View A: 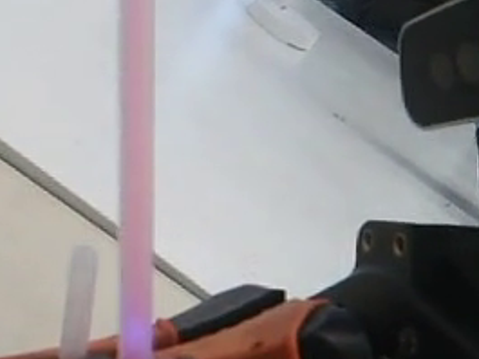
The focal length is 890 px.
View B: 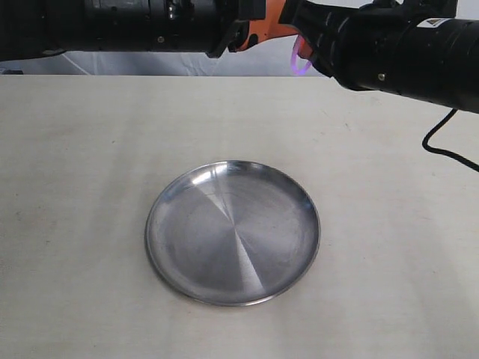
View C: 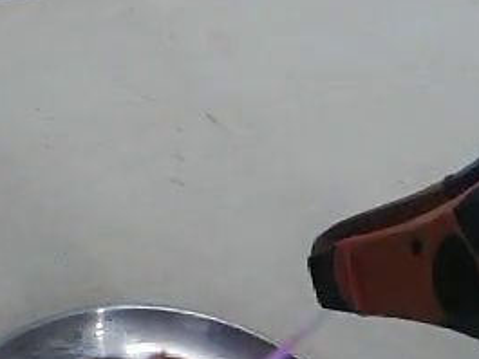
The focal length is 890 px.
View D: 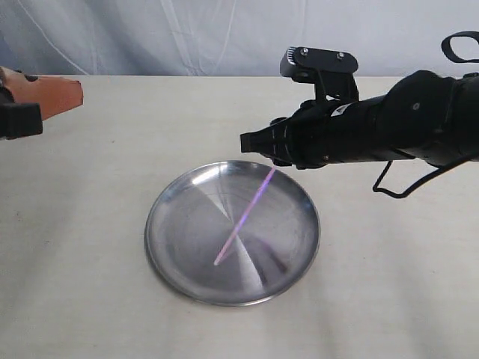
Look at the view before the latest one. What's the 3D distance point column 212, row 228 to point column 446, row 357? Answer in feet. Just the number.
0.5

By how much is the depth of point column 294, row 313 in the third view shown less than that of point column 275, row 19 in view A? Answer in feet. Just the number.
2.8

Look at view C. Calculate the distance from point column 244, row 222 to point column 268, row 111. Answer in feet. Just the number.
0.4

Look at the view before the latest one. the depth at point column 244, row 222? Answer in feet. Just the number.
1.8

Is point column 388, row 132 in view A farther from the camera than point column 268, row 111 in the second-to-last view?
yes

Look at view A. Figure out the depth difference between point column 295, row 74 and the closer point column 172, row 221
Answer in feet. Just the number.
1.7

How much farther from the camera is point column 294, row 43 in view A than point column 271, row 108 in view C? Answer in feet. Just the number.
2.4

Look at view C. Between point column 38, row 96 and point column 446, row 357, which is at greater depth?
point column 38, row 96

